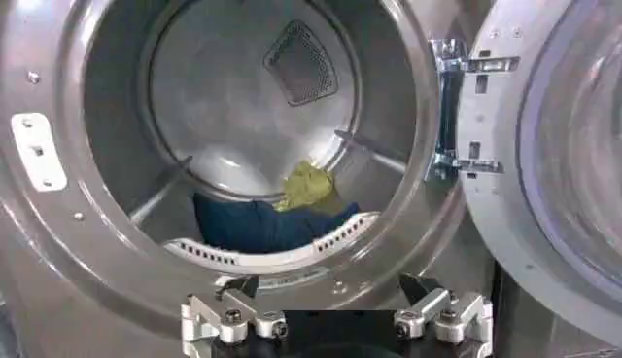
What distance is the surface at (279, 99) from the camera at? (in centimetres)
About 25.7cm.
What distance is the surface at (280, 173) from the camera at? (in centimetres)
About 26.4cm.
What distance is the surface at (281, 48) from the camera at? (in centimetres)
About 25.5cm.
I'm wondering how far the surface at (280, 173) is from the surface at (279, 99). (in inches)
About 2.3in.
